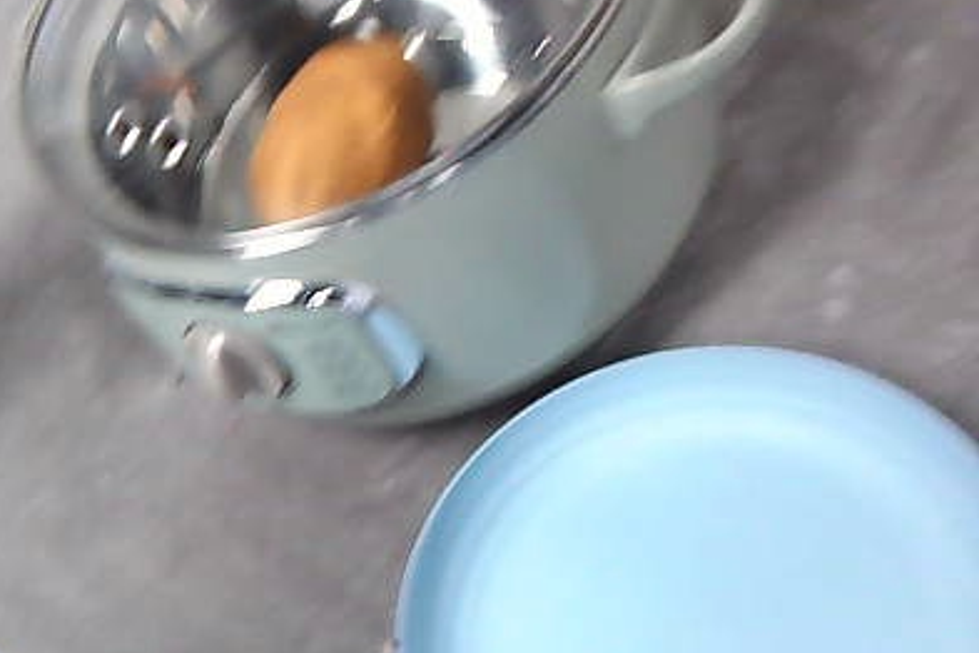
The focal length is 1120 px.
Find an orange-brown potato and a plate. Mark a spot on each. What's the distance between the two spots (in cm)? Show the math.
Orange-brown potato: pixel (347, 128), depth ≈ 40.5 cm
Plate: pixel (728, 601), depth ≈ 37.5 cm
Offset across the image ≈ 21.0 cm
Depth offset = 40.5 - 37.5 = 3.0 cm
Straight-line distance = √(offset across the image² + depth offset²) = √(21.0² + 3.0²) = 21.2 cm
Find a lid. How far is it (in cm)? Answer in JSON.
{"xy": [170, 31], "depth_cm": 46.2}
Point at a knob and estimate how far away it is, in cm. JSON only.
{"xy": [235, 365], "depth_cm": 39.5}
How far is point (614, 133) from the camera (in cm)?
34.9
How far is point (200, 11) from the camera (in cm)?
46.5
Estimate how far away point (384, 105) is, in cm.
40.8
